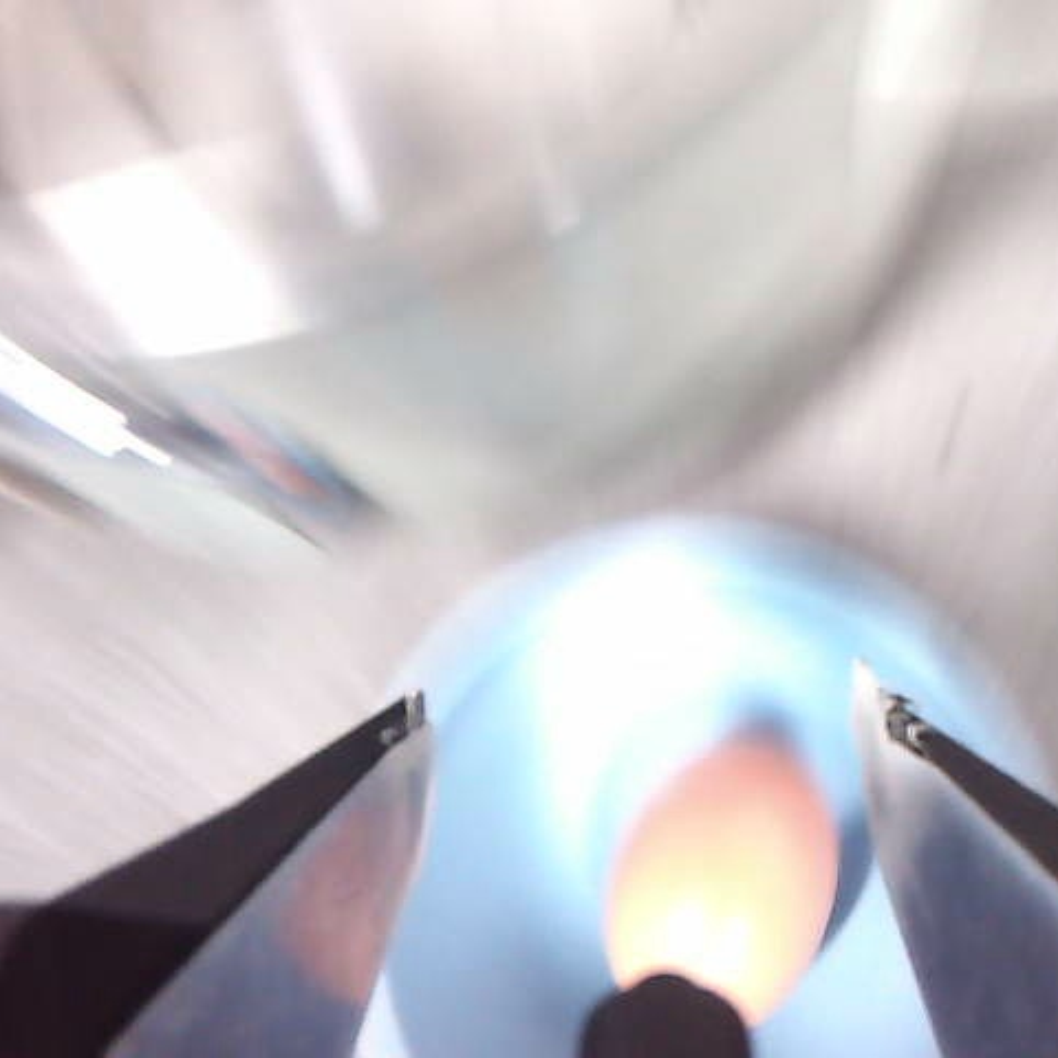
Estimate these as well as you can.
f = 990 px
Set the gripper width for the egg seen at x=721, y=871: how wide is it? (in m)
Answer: 0.039 m or so.
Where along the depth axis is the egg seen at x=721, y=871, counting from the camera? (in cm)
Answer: The egg seen at x=721, y=871 sits about 17.7 cm away.
